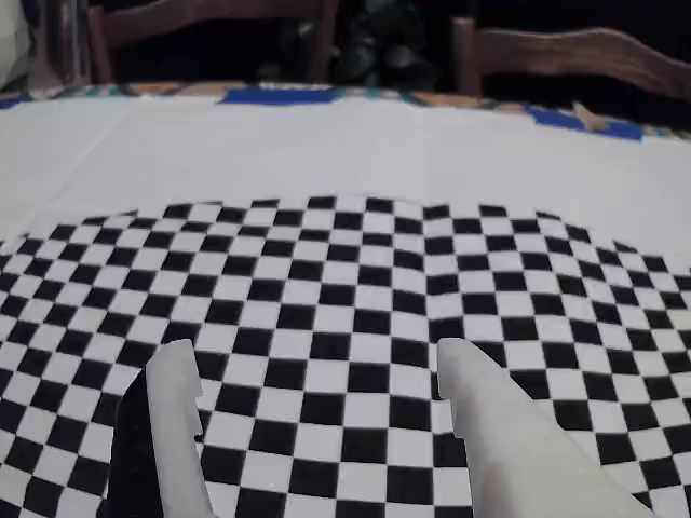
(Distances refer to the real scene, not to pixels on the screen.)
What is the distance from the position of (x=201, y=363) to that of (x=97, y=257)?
123mm

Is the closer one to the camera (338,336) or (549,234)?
(338,336)

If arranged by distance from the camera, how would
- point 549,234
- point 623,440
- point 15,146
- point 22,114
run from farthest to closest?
1. point 22,114
2. point 15,146
3. point 549,234
4. point 623,440

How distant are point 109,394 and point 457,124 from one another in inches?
15.95

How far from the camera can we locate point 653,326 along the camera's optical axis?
0.325 meters

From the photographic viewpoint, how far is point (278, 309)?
0.316m

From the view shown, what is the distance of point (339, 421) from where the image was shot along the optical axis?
257mm

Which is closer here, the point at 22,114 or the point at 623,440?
the point at 623,440

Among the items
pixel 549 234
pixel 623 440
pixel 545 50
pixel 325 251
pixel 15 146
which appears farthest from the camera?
pixel 545 50

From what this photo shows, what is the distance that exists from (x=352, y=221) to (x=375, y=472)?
19.6 cm

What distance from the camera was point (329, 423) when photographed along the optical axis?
0.840 ft

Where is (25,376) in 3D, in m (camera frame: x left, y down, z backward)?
(0.191, 0.064, -0.249)

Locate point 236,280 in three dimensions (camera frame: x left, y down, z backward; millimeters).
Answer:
(87, 15, -334)

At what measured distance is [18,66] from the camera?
104.8 cm

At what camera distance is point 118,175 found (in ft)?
1.402

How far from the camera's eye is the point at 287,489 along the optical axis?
0.223 metres

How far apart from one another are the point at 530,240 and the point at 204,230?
8.52 inches

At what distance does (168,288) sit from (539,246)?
0.237 meters

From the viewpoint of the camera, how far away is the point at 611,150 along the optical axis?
1.772ft

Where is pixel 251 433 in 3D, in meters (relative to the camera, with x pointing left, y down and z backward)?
(0.060, 0.079, -0.246)

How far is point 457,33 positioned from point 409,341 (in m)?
0.460

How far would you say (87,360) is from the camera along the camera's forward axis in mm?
266

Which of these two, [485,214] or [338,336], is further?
[485,214]
